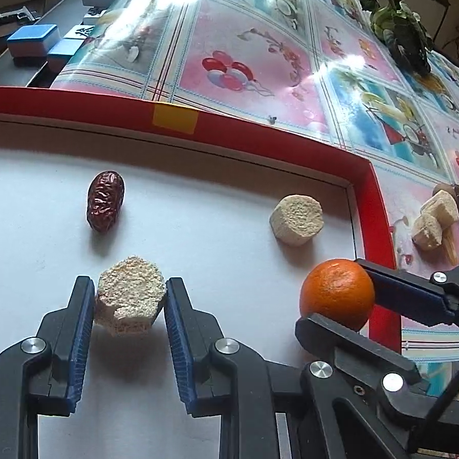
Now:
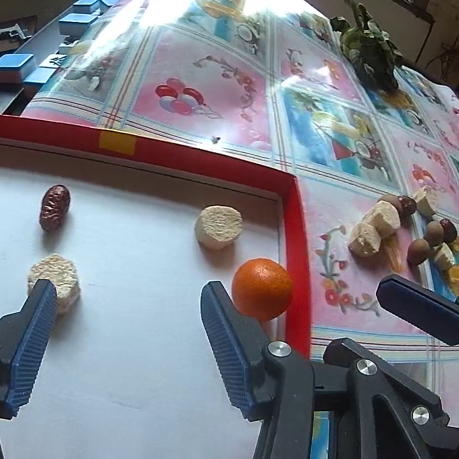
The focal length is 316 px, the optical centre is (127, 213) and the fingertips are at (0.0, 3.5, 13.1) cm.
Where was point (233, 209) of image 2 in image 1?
[312, 199]
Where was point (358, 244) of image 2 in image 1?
[423, 237]
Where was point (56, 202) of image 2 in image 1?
[109, 193]
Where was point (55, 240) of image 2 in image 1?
[109, 240]
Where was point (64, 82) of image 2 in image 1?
[97, 52]
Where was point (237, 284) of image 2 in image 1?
[313, 288]
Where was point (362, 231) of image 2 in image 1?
[426, 223]
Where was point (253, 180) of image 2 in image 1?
[325, 165]
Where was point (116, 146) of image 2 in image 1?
[173, 123]
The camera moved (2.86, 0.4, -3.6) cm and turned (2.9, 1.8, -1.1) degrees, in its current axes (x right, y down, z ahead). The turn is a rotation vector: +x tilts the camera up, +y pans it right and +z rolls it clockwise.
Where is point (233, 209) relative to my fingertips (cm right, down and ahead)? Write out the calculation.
In image 1: (312, 199)
Lens distortion: too large to triangulate
Depth ≈ 18.7 cm
Right of the camera ≈ 6.5 cm
Down from the camera ≈ -0.2 cm
From the fingertips = (right, down, depth) − fingertips = (6.5, -0.2, 18.7) − (0.0, 3.5, 13.1) = (6.5, -3.7, 5.6) cm
Is that point where the fingertips would close? no
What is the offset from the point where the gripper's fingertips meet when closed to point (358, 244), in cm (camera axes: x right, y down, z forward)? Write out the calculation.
In image 1: (423, 237)
Lens distortion: too large to triangulate
Depth ≈ 18.4 cm
Right of the camera ≈ 16.8 cm
Down from the camera ≈ 2.3 cm
From the fingertips = (right, down, depth) − fingertips = (16.8, 2.3, 18.4) − (0.0, 3.5, 13.1) = (16.8, -1.2, 5.3) cm
Is that point where the fingertips would close? no
